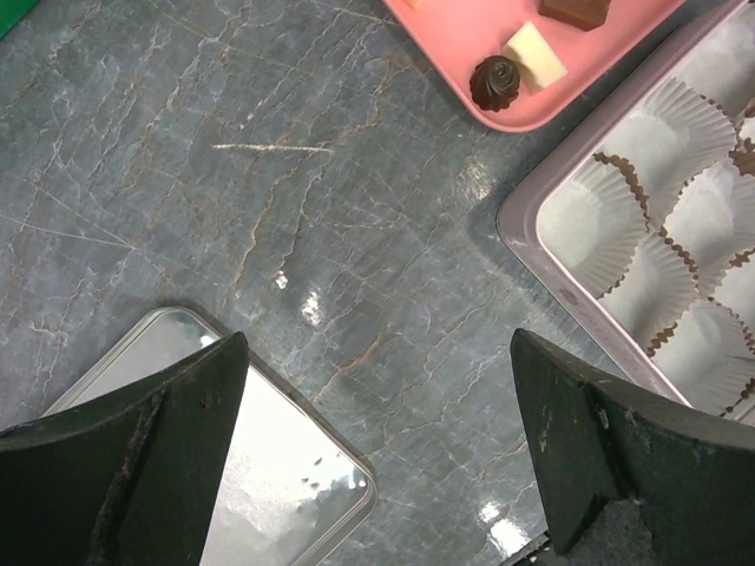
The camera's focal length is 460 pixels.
[request] For alignment with the pink tray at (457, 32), would you move the gripper left or right?
[reply] right
[request] how far forward must the claw go to be level with the pink tray
[mm]
[reply] 195 millimetres
